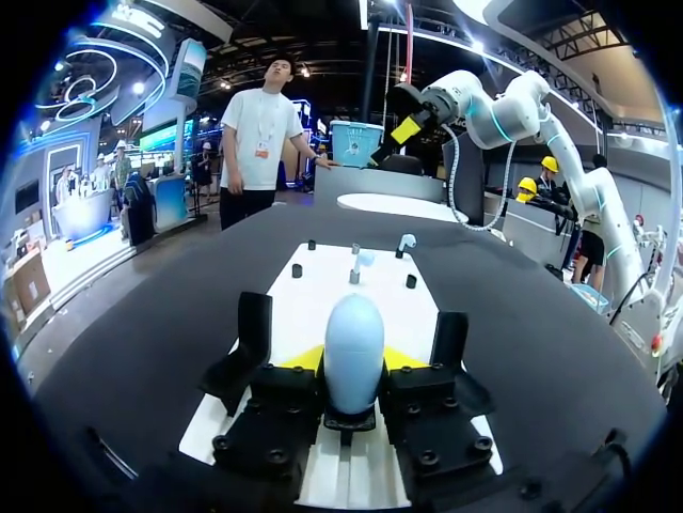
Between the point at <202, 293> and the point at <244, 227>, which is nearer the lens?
The point at <202, 293>.
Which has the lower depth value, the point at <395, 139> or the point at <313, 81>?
The point at <395, 139>.
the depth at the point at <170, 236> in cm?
Approx. 219.6cm.
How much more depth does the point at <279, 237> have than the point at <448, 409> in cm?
Approx. 30.4cm.
